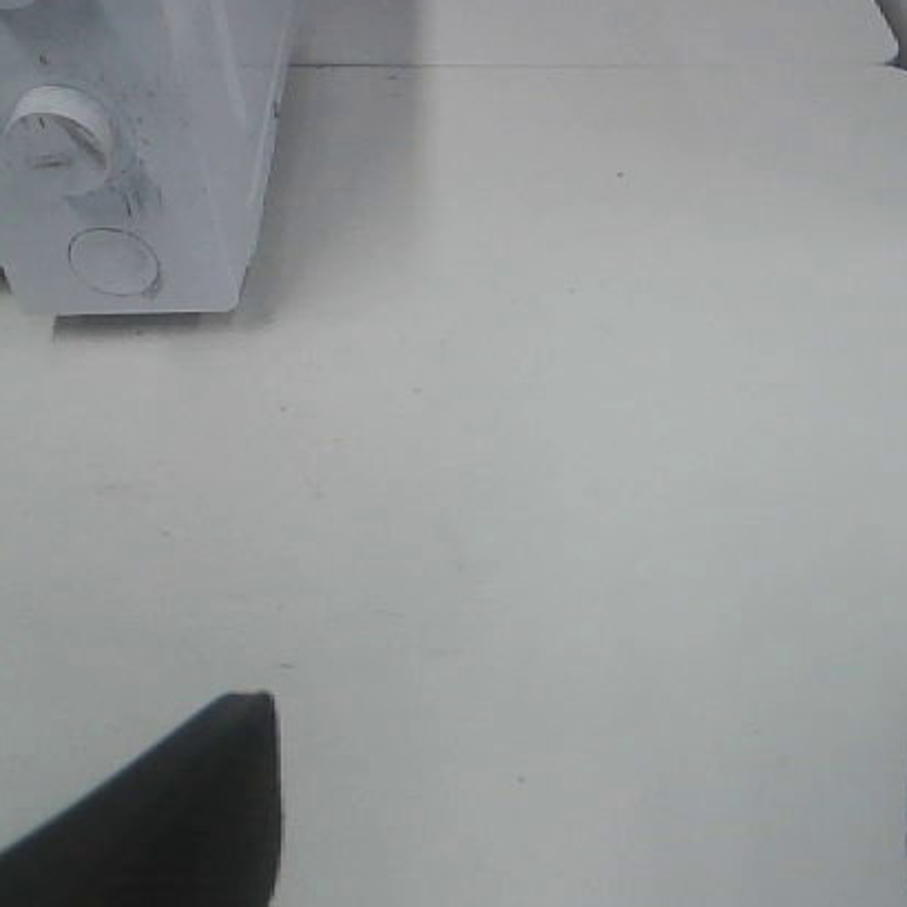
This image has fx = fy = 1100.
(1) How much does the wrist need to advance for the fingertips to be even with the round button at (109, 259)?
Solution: 0.379 meters
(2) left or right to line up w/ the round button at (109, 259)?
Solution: left
